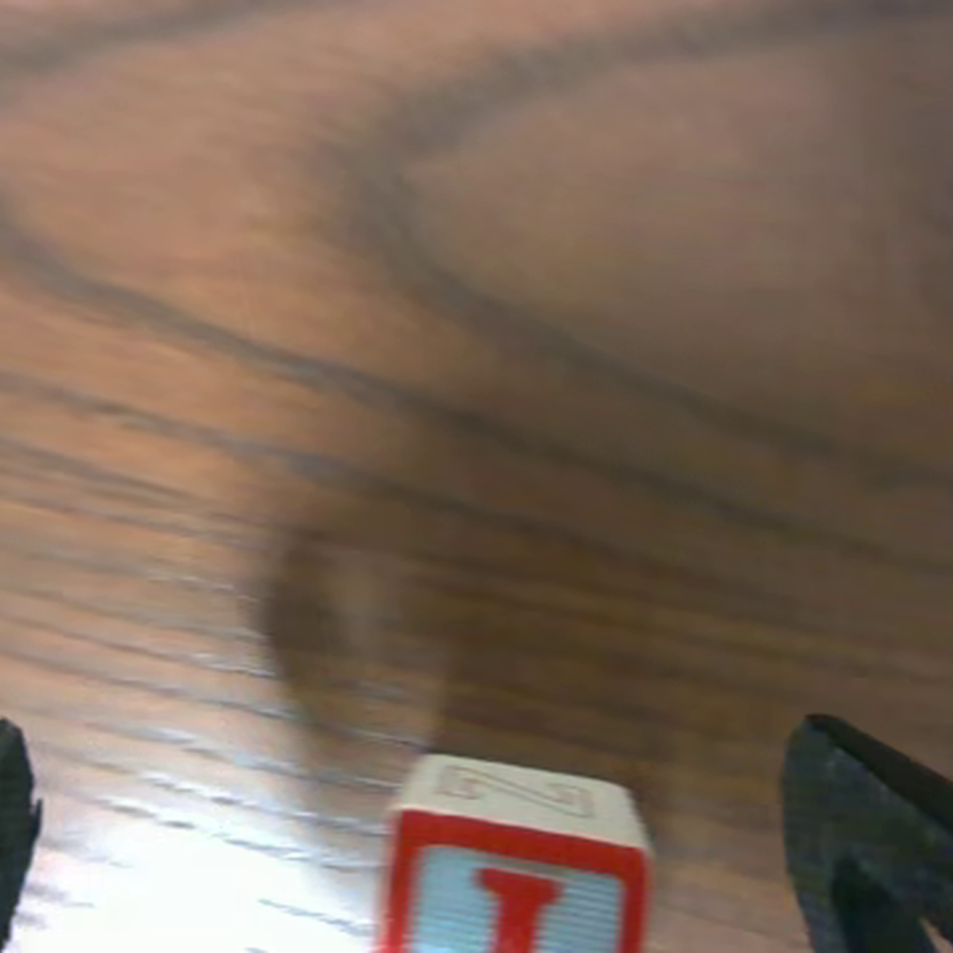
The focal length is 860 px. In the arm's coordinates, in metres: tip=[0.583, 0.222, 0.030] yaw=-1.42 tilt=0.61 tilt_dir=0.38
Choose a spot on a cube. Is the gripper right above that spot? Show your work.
Cube: pixel (517, 874)
Where the gripper would land: (407, 771)
Gap right in the picture ≈ 0.013 m
Gap up in the picture ≈ -0.009 m
Picture right, in the arm's axes = (cos(yaw), sin(yaw)) = (cos(-1.42), sin(-1.42)) = (0.150, -0.989)
Picture up, in the arm's axes = (-sin(yaw), cos(yaw)) = (0.989, 0.150)
Move = gap right * picture right + gap up * picture up = 0.013 * (0.150, -0.989) + (-0.009) * (0.989, 0.150) = (-0.007, -0.014) m
Target = tip + move = (0.583, 0.222) + (-0.007, -0.014) = (0.576, 0.208) m
Length of the move = sqrt((-0.007)^2 + (-0.014)^2) = 0.016 m
Lined up (within 0.02 m)? 0.016 < 0.02, so yes
